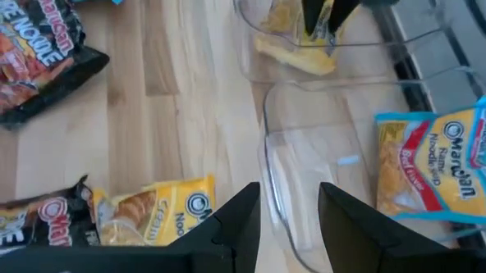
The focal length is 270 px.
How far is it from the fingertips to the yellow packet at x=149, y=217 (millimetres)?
Distance is 185 millimetres.
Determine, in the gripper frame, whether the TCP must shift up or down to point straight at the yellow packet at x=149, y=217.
The gripper should go down.
